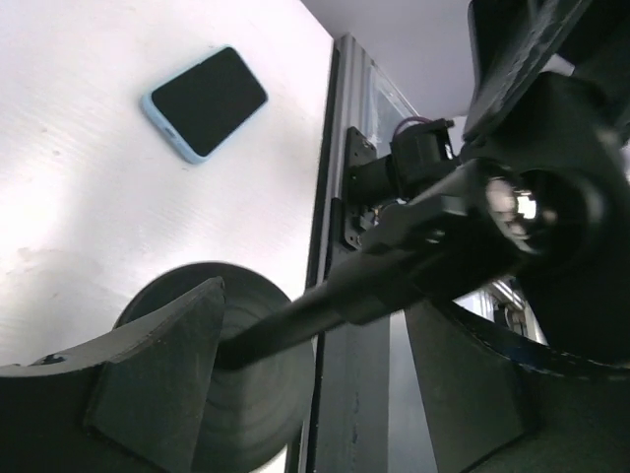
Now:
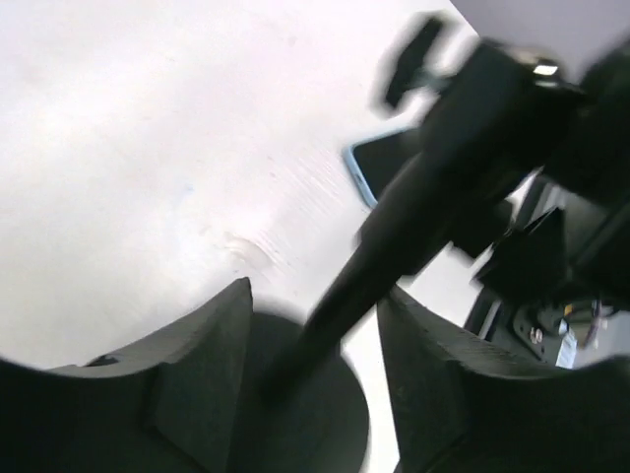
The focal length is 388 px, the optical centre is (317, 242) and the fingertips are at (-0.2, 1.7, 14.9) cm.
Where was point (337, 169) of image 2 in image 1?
[139, 127]
